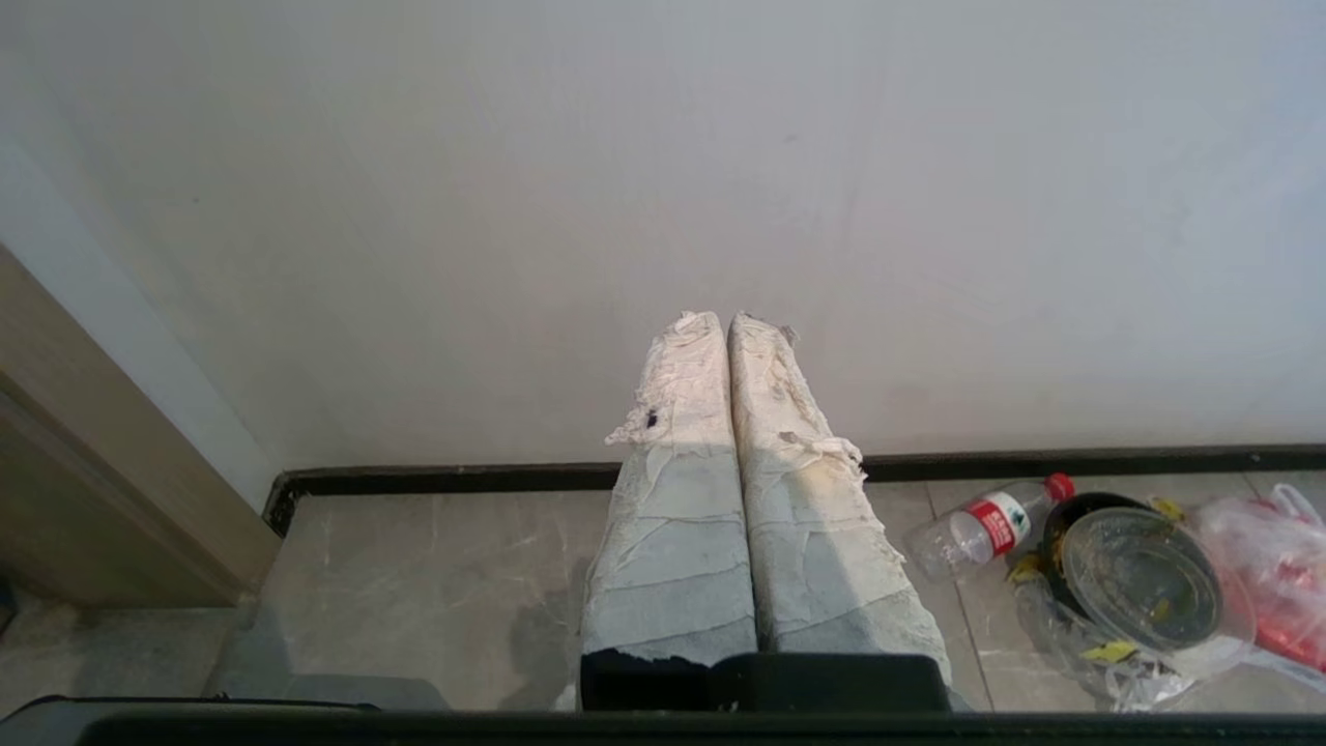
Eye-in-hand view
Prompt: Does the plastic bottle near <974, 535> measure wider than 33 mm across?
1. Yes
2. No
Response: 1.

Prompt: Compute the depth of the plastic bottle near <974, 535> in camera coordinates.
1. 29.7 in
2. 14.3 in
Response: 1.

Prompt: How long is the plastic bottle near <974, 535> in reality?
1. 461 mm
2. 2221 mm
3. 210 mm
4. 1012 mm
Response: 3.

